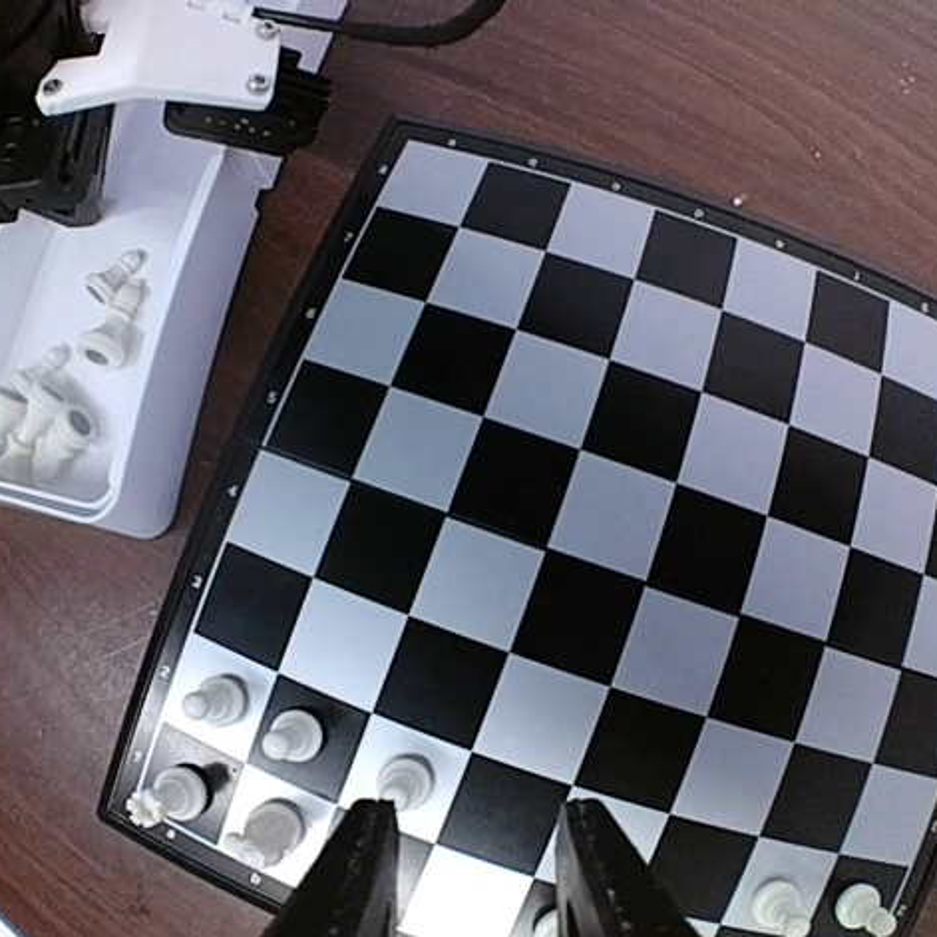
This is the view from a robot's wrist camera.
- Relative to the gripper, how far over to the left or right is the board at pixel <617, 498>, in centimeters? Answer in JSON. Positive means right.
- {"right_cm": 4}
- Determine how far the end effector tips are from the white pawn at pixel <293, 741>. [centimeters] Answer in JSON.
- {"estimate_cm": 11}
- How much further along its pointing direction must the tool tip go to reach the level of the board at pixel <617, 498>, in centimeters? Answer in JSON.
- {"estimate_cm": 12}
